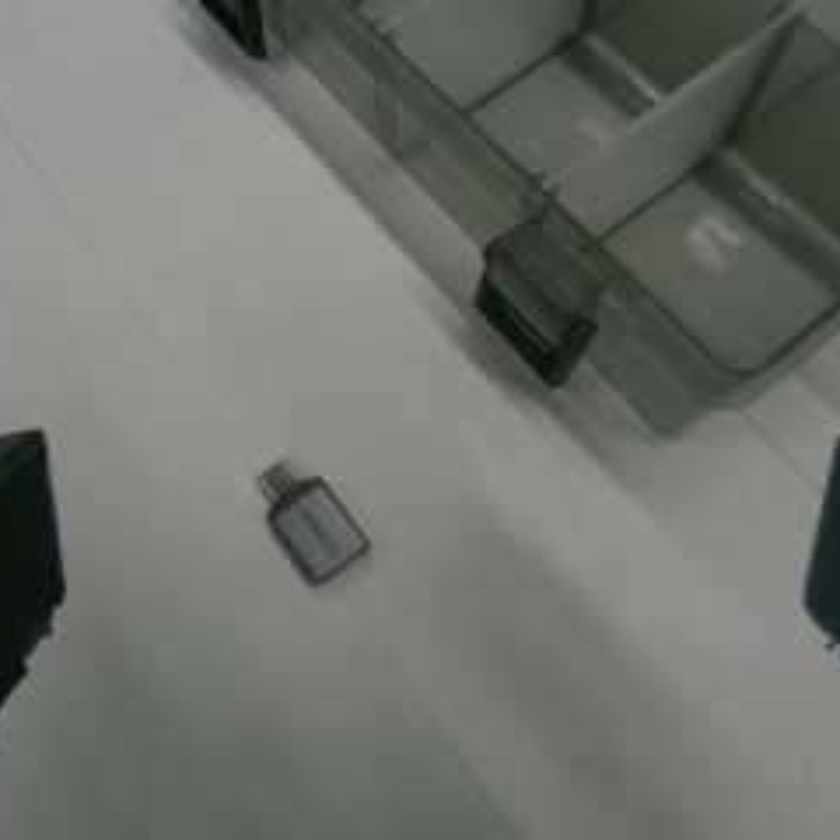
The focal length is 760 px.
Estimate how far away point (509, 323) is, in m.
0.160
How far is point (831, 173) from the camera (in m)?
0.161
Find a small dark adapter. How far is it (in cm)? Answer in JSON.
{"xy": [320, 537], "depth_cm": 15.7}
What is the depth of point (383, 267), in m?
0.184
